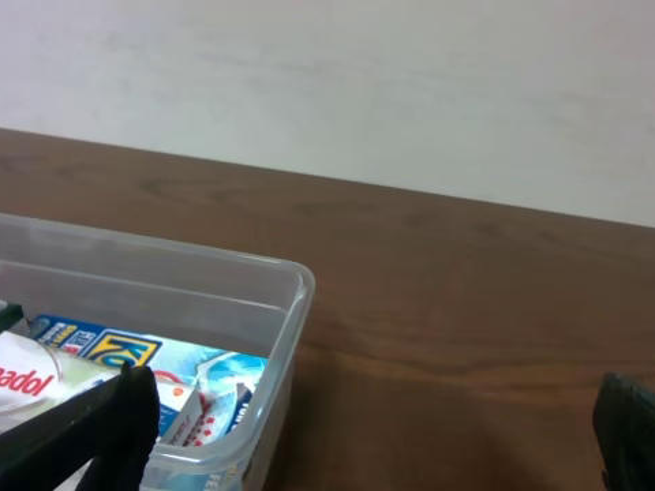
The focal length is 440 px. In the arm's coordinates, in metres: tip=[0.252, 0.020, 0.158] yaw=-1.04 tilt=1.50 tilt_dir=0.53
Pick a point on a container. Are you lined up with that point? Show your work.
Container: pixel (205, 295)
Spot straight below the gripper: below the picture
Gap right in the picture ~ -0.102 m
Gap up in the picture ~ 0.158 m
Picture right, in the arm's axes = (cos(yaw), sin(yaw)) = (cos(-1.04), sin(-1.04)) = (0.506, -0.862)
Picture up, in the arm's axes = (-sin(yaw), cos(yaw)) = (0.862, 0.506)
Move = gap right * picture right + gap up * picture up = -0.102 * (0.506, -0.862) + 0.158 * (0.862, 0.506) = (0.085, 0.168) m
Target = tip + move = (0.252, 0.020) + (0.085, 0.168) = (0.337, 0.188) m
Length of the move = sqrt(0.085**2 + 0.168**2) = 0.188 m
Lined up (within 0.02 m)? 0.188 >= 0.02, so no
